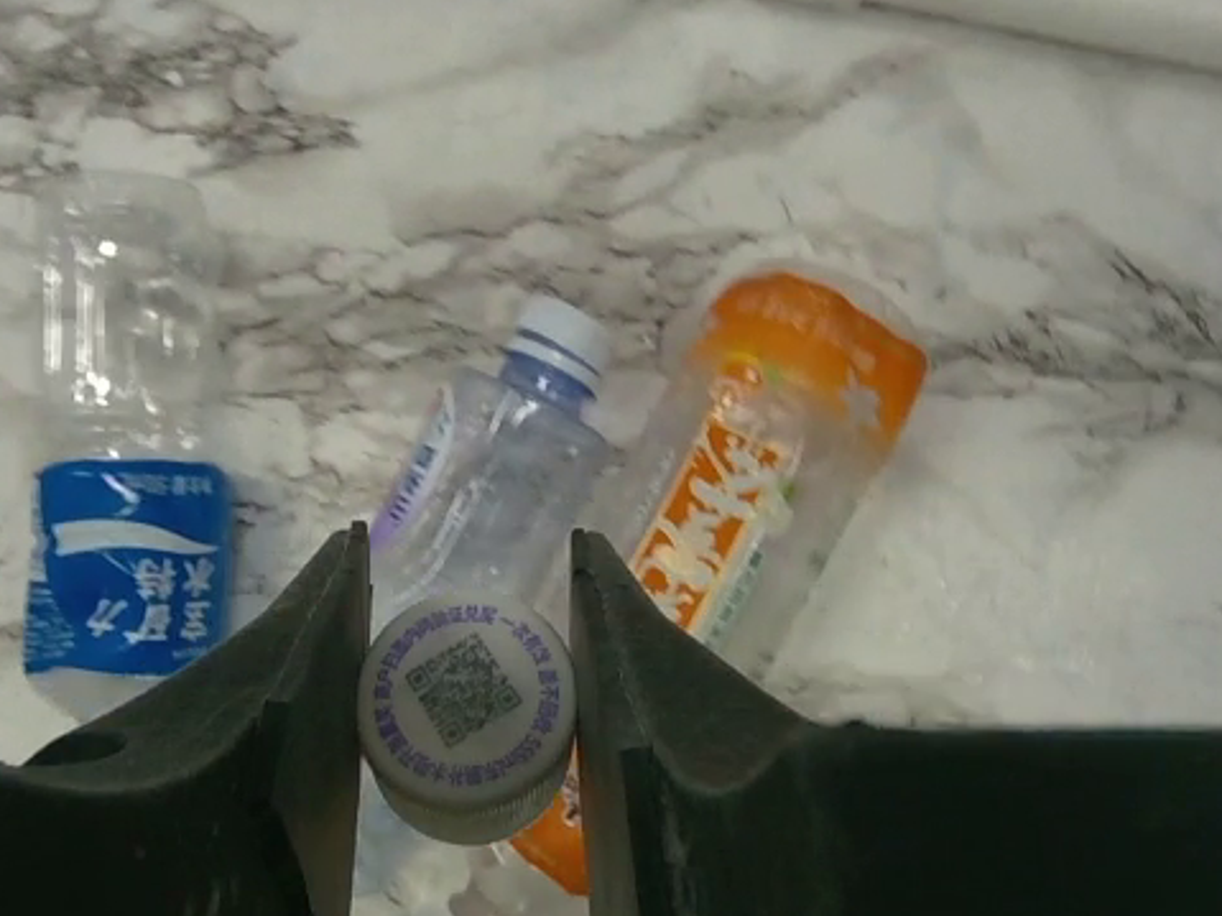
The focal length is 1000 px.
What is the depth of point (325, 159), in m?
0.382
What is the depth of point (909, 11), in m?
0.338
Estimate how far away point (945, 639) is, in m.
0.298
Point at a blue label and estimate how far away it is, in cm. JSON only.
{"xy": [131, 562], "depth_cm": 30.7}
